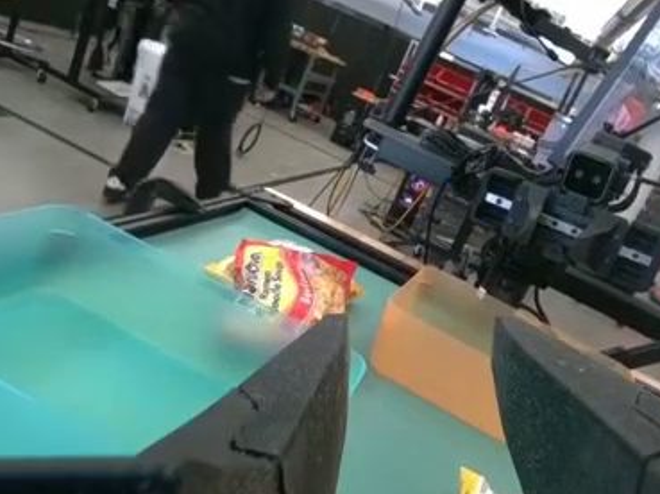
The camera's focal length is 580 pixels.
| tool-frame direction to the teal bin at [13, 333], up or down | down |
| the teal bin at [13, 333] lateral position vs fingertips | left 24cm |
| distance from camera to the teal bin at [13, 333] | 37cm |
